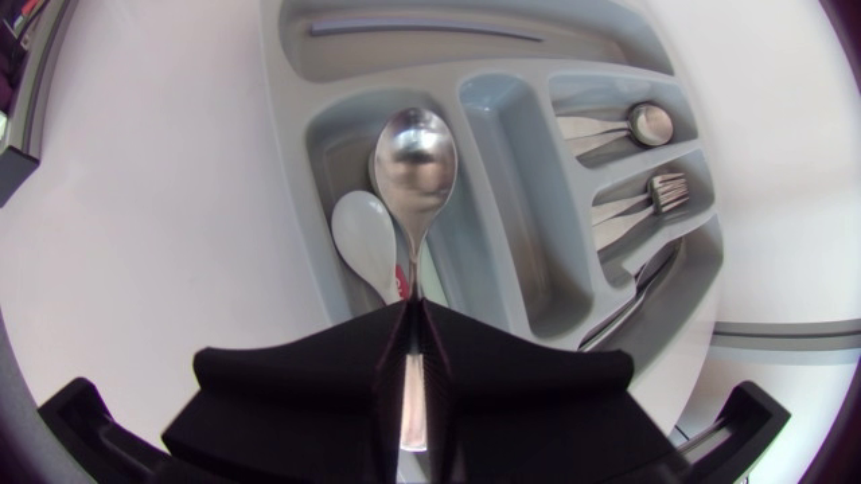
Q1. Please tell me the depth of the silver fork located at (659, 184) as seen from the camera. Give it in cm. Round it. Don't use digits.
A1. twenty-two centimetres

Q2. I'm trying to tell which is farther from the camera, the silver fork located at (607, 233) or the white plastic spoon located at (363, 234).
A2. the silver fork

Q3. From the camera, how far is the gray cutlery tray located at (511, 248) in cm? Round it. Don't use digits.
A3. fifteen centimetres

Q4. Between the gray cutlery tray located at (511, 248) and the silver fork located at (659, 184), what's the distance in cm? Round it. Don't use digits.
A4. nineteen centimetres

